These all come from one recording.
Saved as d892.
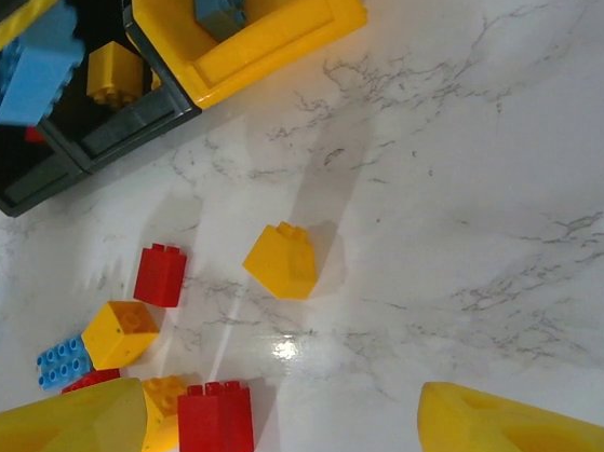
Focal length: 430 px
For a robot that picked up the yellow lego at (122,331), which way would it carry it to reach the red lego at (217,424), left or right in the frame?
right
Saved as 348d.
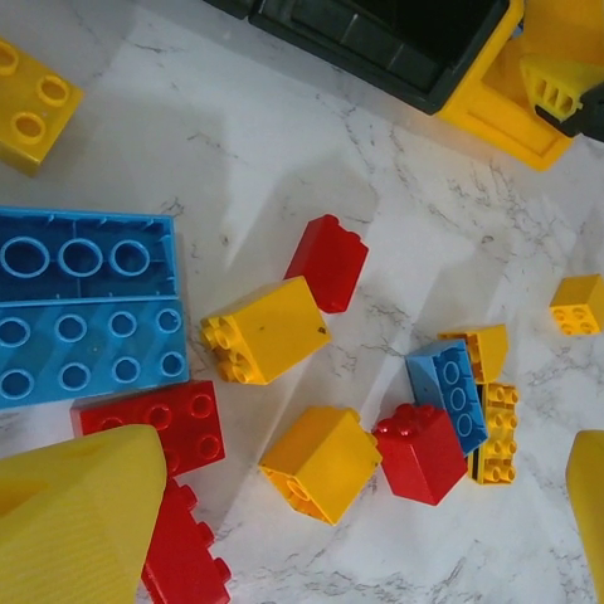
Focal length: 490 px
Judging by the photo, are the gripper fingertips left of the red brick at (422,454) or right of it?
left
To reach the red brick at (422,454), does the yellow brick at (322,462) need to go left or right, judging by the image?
right
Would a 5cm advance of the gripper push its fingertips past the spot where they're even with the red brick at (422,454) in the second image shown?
no
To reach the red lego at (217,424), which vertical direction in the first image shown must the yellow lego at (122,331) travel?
down
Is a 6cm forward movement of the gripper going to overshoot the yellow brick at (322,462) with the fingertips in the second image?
no
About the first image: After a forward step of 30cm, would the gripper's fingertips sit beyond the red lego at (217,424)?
yes
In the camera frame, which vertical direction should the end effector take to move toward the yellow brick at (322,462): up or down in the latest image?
down
